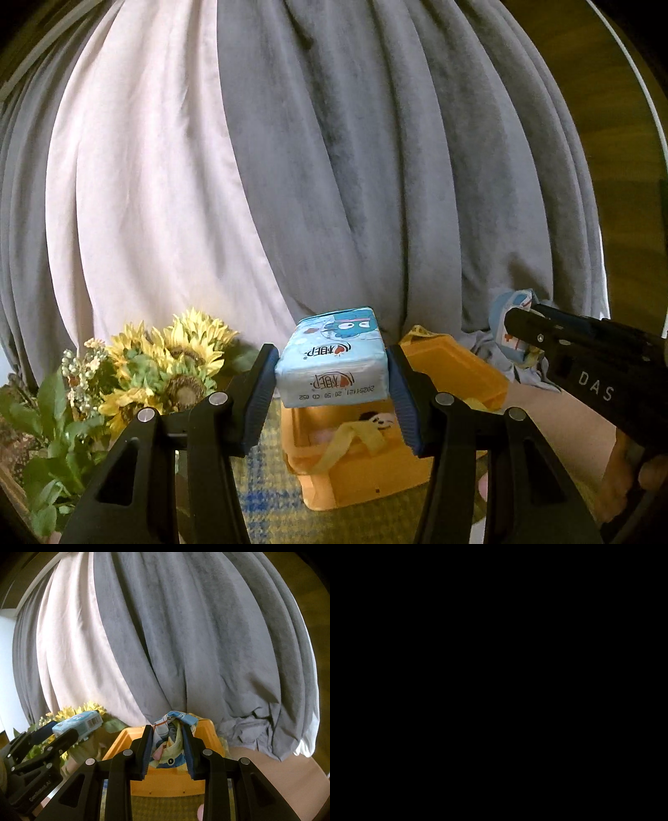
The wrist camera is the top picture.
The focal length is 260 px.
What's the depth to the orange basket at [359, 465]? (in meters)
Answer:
around 0.241 m
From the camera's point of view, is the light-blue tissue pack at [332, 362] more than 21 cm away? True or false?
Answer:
false
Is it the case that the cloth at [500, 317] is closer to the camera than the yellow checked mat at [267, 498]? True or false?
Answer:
true
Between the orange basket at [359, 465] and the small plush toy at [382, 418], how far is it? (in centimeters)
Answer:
around 10.2 cm
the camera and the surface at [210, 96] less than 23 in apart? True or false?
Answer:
true
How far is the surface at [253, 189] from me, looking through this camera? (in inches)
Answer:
around 15.4 in
